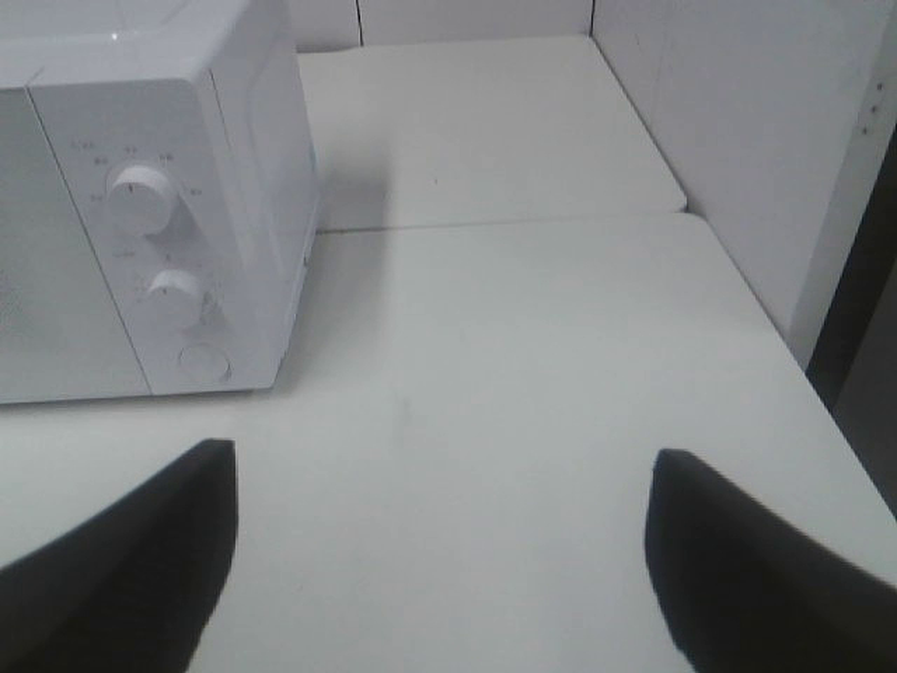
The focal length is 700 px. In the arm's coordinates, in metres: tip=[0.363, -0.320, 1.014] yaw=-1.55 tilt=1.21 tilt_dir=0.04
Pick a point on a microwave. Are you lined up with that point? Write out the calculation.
Microwave: pixel (154, 211)
Spot straight below the gripper: below the picture
Offset right in the picture ~ -0.179 m
Offset up in the picture ~ 0.291 m
Picture right, in the arm's axes = (cos(yaw), sin(yaw)) = (cos(-1.55), sin(-1.55)) = (0.021, -1.000)
Picture up, in the arm's axes = (-sin(yaw), cos(yaw)) = (1.000, 0.021)
Move = offset right * picture right + offset up * picture up = -0.179 * (0.021, -1.000) + 0.291 * (1.000, 0.021) = (0.287, 0.185) m
Target = tip + move = (0.363, -0.320) + (0.287, 0.185) = (0.650, -0.135) m
Distance to move = sqrt(0.287**2 + 0.185**2) = 0.341 m
Lined up (within 0.02 m)? 0.341 >= 0.02, so no
